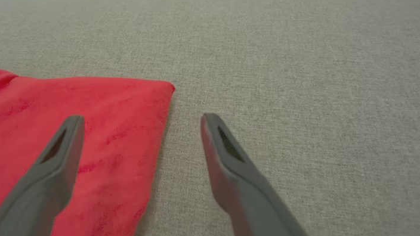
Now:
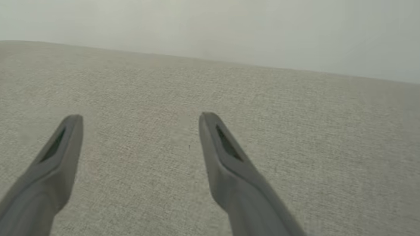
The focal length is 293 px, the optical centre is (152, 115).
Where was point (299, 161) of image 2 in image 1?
[165, 62]
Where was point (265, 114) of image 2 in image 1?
[145, 30]
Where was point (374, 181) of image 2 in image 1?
[222, 66]
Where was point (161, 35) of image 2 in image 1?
out of view
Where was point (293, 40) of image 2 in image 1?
out of view
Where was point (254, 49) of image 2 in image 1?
out of view
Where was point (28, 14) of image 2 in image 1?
out of view
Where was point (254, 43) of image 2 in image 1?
out of view
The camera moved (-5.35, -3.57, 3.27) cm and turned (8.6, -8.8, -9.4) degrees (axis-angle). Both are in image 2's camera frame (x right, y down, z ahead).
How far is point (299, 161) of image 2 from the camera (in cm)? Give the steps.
Match in image 1: (165, 62)
Lens distortion: small
With the camera's turn undone = (165, 62) rotated by (-8.6, 8.8, 9.4) degrees = (215, 112)
Disparity in x = 215 - 299 = -84 px
Pixels from centre = 215 - 152 = 63 px
Depth = (focal length · move right - pixels from centre · move ahead) / disparity = (293 · (-5.35) - 63 · 3.27) / (-84) = (-1567.55 - 206.01) / (-84) = -1773.56 / (-84) = 21.1 cm
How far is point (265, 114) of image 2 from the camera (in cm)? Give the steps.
Match in image 1: (145, 30)
Lens distortion: small
With the camera's turn undone = (145, 30) rotated by (-8.6, 8.8, 9.4) degrees = (200, 79)
Disparity in x = 200 - 265 = -65 px
Pixels from centre = 200 - 152 = 48 px
Depth = (focal length · move right - pixels from centre · move ahead) / disparity = (293 · (-5.35) - 48 · 3.27) / (-65) = (-1567.55 - 156.96) / (-65) = -1724.51 / (-65) = 26.5 cm
